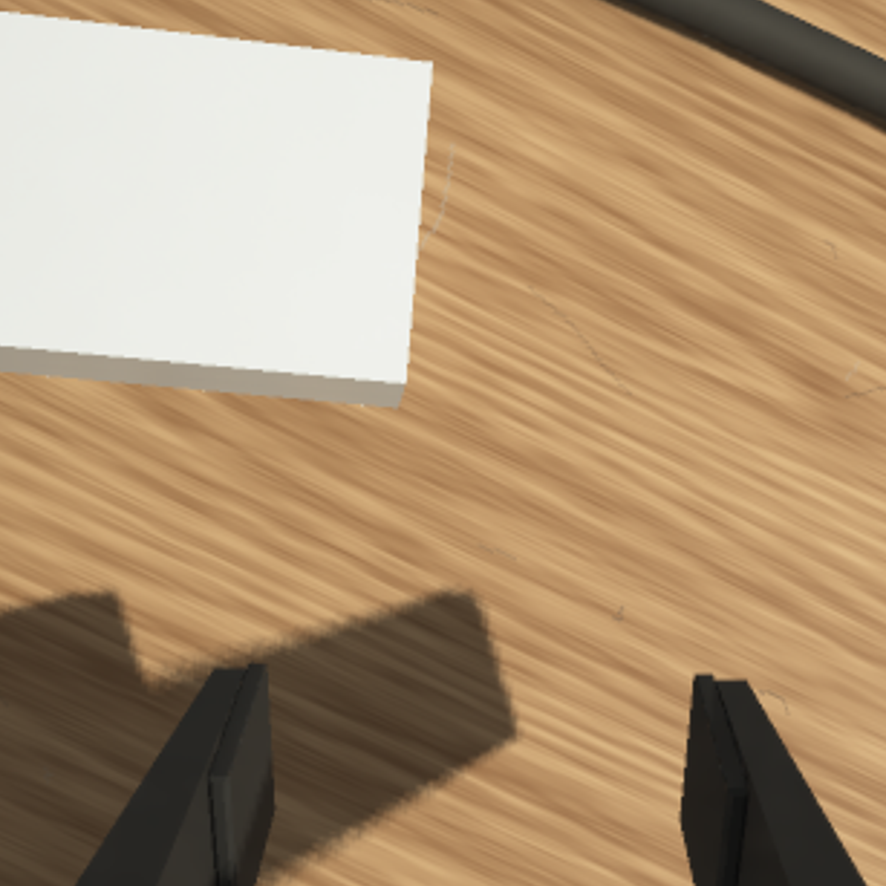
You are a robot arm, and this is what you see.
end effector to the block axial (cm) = 2.8
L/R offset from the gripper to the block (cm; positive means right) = -4.4
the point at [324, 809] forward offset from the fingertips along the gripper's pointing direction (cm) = 1.8
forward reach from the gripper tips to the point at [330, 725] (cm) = 2.3
